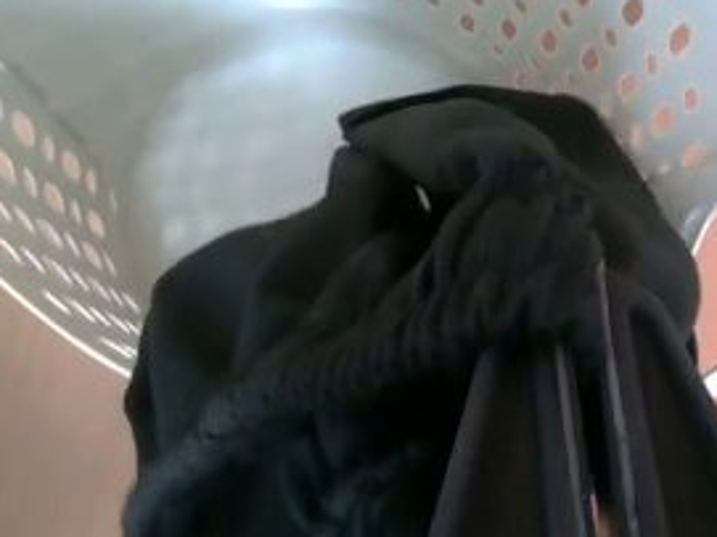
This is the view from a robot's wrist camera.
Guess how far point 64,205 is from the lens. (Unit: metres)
0.551

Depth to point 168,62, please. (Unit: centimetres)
66.5

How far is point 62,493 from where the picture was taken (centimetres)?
65.5

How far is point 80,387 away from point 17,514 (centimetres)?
9.9

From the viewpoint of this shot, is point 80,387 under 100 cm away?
yes

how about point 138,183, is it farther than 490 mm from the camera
yes

